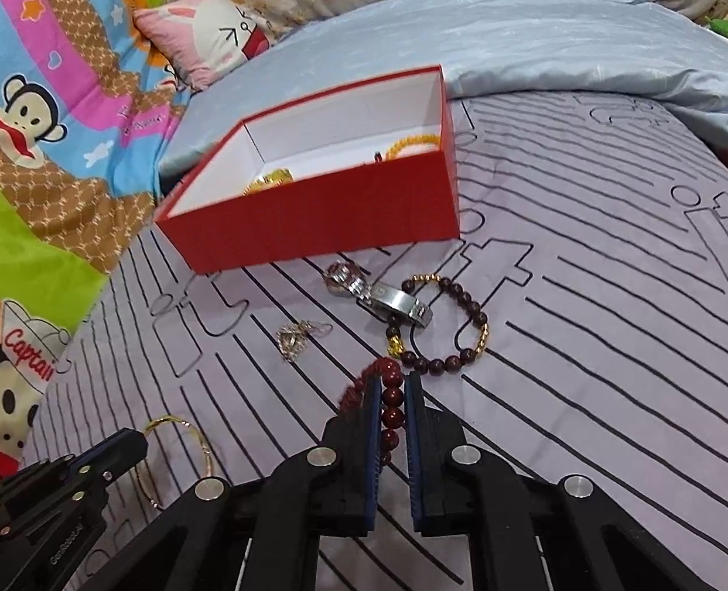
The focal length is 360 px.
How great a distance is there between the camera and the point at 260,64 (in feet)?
2.424

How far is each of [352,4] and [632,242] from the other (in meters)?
1.145

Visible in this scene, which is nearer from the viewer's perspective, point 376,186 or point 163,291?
point 376,186

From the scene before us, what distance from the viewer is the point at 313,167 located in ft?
1.170

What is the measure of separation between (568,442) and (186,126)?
2.367 feet

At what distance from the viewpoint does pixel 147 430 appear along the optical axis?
0.214 metres

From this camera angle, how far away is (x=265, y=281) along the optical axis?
0.869 feet

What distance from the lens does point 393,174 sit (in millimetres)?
197

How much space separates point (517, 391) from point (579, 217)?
129 millimetres

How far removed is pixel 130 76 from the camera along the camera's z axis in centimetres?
60.2

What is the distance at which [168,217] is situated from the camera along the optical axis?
27.0 cm

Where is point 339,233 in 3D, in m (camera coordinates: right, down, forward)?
(-0.017, -0.041, 0.241)

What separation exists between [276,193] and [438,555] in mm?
216

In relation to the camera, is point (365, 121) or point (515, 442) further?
point (365, 121)

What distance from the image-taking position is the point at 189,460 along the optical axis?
19.1cm

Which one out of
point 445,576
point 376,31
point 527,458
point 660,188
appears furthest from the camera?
point 376,31

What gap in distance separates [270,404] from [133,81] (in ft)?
2.736

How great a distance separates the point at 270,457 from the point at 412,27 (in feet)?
2.485

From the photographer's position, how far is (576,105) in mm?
297

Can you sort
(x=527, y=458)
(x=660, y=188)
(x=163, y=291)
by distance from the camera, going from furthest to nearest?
(x=163, y=291) > (x=660, y=188) > (x=527, y=458)

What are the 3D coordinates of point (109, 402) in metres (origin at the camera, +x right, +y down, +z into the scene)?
(-0.219, 0.089, 0.243)

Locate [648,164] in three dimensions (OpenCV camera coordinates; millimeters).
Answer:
(228, -109, 214)
